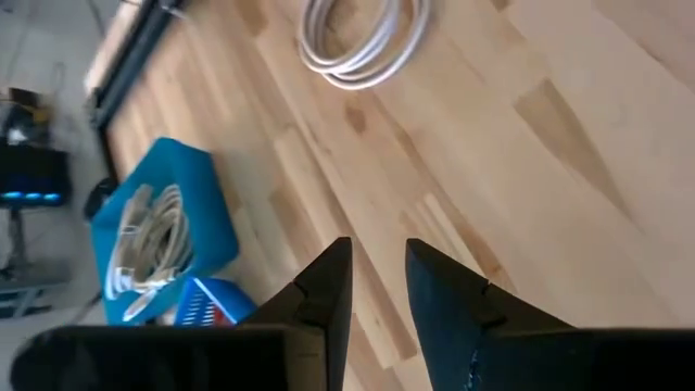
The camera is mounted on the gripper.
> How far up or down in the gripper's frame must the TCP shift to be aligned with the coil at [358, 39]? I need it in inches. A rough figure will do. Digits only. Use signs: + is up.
3
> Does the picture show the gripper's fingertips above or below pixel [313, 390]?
Above
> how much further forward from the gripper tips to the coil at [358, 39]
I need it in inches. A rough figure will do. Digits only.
12
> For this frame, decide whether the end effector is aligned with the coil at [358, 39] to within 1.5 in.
No
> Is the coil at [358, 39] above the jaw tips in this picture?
Yes
